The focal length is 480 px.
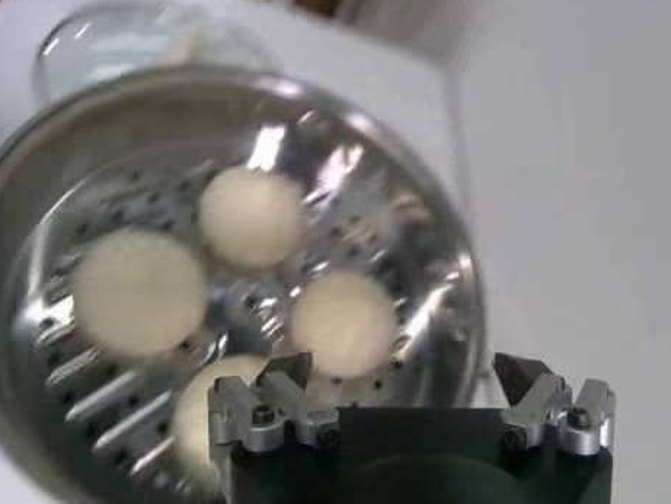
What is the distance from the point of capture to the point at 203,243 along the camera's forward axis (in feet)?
1.16

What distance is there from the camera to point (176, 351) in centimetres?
31.5

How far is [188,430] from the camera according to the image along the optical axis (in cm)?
29.1

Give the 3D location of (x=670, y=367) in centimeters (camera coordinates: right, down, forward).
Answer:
(25.7, 8.9, 34.0)

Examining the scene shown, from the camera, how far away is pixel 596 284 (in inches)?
16.75

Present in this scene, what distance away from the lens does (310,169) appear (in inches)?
16.06

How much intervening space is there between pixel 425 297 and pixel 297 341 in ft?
0.33

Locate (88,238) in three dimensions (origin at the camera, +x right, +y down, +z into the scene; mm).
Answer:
(-163, -9, 332)

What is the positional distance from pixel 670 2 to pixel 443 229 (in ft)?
1.03

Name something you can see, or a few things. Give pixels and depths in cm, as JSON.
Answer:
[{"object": "baozi", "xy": [251, 217], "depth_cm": 32.9}]

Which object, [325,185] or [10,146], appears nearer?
[10,146]

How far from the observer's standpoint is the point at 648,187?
0.39 meters

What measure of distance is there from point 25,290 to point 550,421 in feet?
0.97

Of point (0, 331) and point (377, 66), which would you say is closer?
point (0, 331)

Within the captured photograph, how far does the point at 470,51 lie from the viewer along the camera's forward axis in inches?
29.66

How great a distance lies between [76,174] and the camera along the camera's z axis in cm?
33.6

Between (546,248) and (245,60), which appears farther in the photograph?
(245,60)

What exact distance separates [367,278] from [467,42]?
1.964ft
